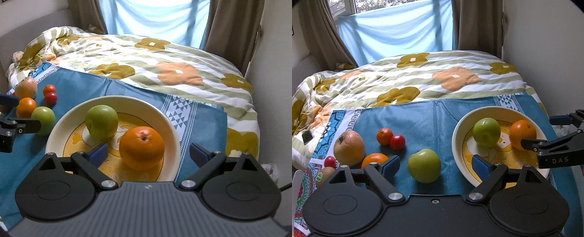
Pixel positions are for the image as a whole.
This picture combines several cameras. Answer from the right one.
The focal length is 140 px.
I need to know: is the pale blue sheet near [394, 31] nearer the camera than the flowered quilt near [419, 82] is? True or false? false
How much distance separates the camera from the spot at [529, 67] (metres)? 0.819
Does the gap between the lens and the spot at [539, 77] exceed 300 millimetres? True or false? true
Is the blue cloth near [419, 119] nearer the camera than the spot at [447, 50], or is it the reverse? blue cloth near [419, 119]
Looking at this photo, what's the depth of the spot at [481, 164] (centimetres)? 11.8
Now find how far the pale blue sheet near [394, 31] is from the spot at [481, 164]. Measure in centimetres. 156.8
